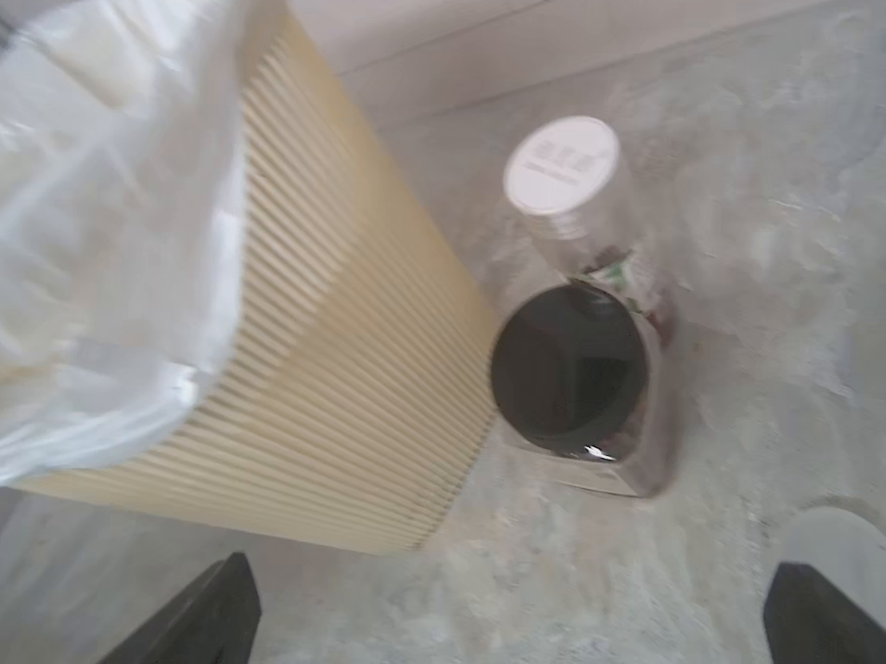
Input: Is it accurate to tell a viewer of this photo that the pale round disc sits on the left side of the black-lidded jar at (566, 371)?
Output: no
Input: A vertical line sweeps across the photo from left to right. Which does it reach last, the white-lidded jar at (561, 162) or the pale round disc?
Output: the pale round disc
